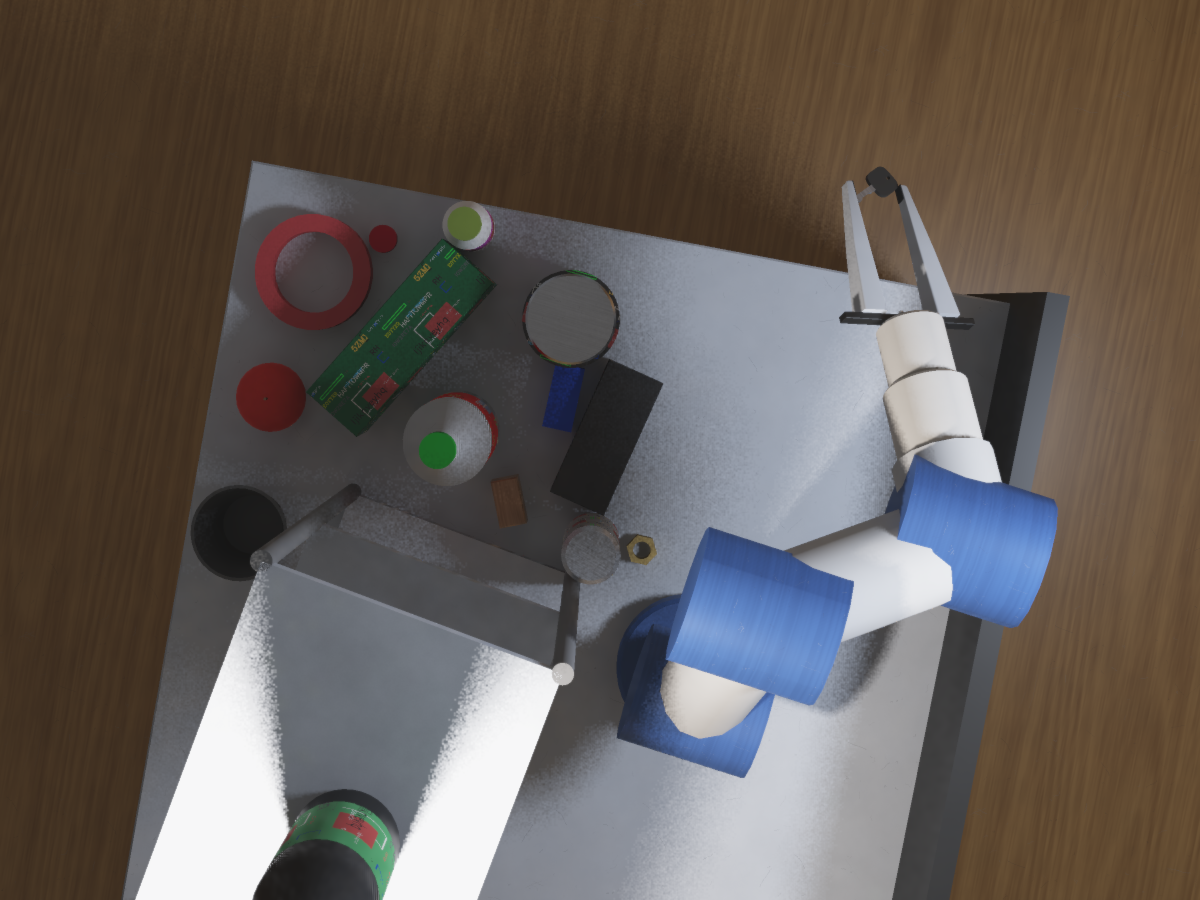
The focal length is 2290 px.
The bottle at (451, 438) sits 6.2 feet from the camera.
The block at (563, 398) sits 7.0 feet from the camera.
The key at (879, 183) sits 6.2 feet from the camera.
